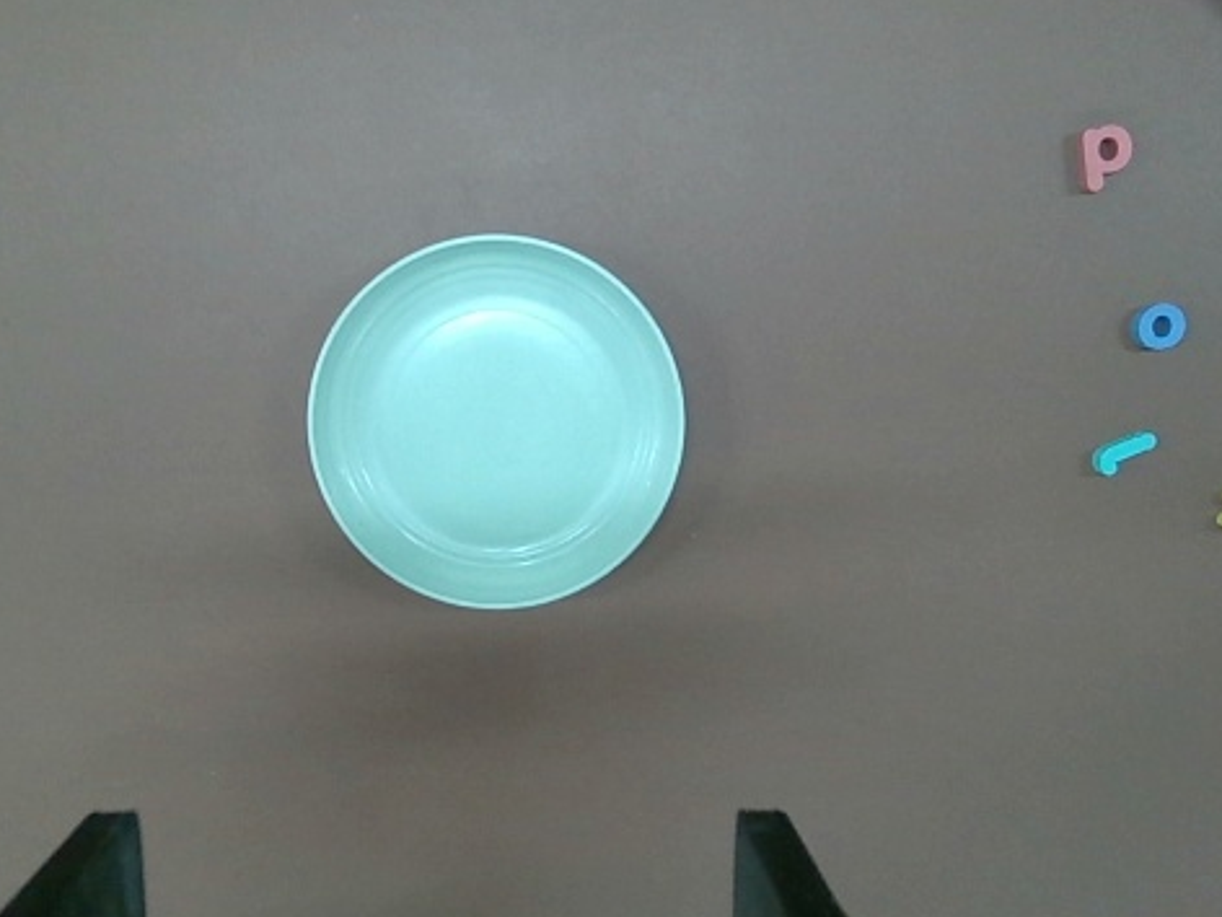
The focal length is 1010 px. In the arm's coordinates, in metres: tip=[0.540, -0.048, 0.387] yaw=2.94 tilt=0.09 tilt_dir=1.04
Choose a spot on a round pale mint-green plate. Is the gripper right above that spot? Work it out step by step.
Round pale mint-green plate: pixel (493, 402)
Where the gripper would land: (507, 442)
Error right in the picture ≈ -0.007 m
Error up in the picture ≈ 0.021 m
Picture right, in the arm's axes = (cos(yaw), sin(yaw)) = (cos(2.94), sin(2.94)) = (-0.980, 0.200)
Picture up, in the arm's axes = (-sin(yaw), cos(yaw)) = (-0.200, -0.980)
Move = error right * picture right + error up * picture up = -0.007 * (-0.980, 0.200) + 0.021 * (-0.200, -0.980) = (0.003, -0.022) m
Target = tip + move = (0.540, -0.048) + (0.003, -0.022) = (0.543, -0.070) m
Length of the move = sqrt(0.003^2 + (-0.022)^2) = 0.022 m
Lined up (within 0.02 m)? 0.022 >= 0.02, so no
